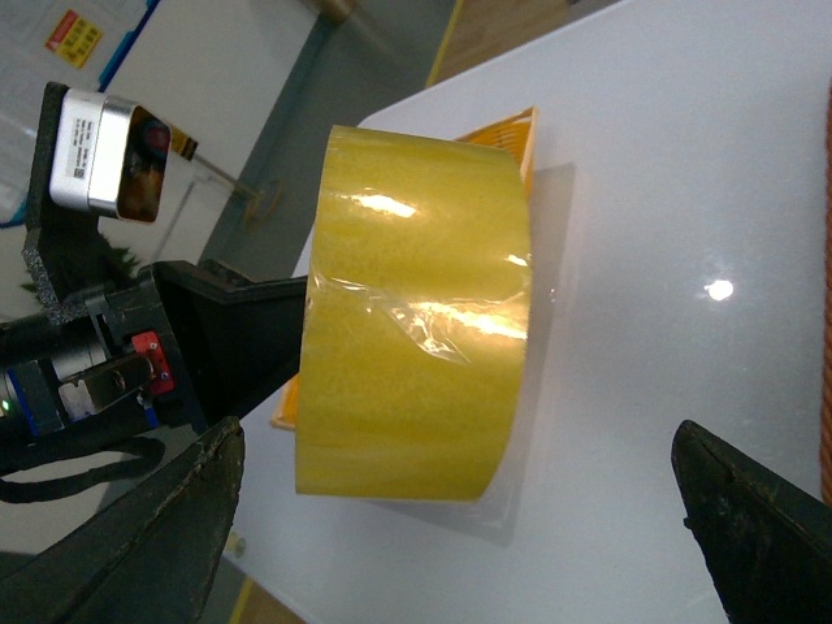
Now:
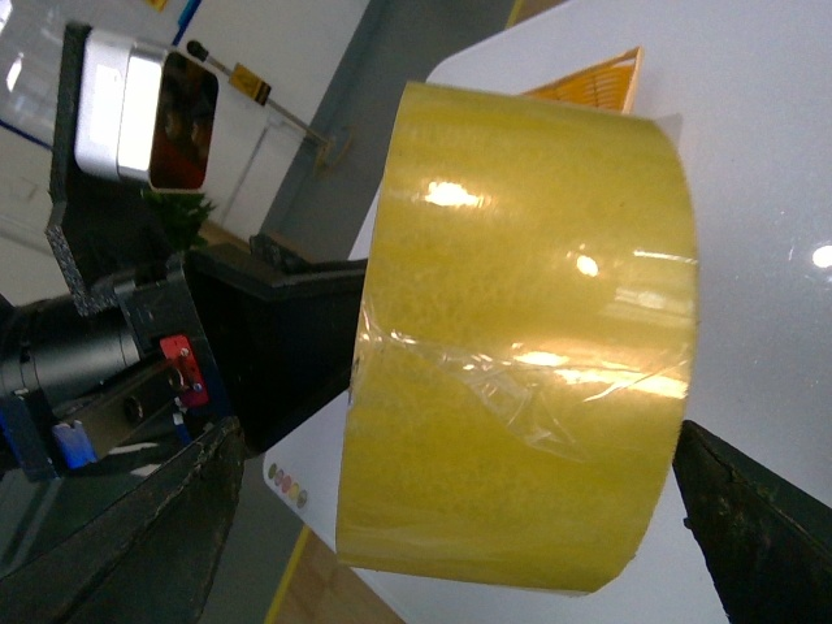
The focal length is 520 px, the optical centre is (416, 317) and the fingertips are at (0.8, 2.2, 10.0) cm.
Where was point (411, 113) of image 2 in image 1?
[337, 142]
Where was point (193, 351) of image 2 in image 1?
[161, 345]
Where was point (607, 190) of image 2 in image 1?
[470, 189]
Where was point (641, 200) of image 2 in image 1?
[493, 195]
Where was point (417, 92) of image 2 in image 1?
[342, 131]
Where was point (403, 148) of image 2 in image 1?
[333, 164]
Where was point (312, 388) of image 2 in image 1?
[263, 376]
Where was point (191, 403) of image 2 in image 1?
[159, 390]
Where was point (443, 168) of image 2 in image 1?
[361, 177]
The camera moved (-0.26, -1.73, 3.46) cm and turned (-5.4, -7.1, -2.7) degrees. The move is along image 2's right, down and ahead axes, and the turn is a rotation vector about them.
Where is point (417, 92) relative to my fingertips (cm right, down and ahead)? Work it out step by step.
Match in image 1: (342, 131)
Lens distortion: small, but the shift is too small to rely on once the turn is undone
Estimated depth ≈ 9.1 cm
Right of the camera = (x − centre x) × depth ÷ focal length = (417 − 416) × 9.1 ÷ 520 = 0.0 cm
Down from the camera = (y − centre y) × depth ÷ focal length = (92 − 317) × 9.1 ÷ 520 = -3.9 cm
Offset = (right, down, depth) − fingertips = (0.0, -3.9, 9.1) − (0.8, 2.2, 10.0) = (-0.8, -6.1, -0.9) cm
Between the fingers? no
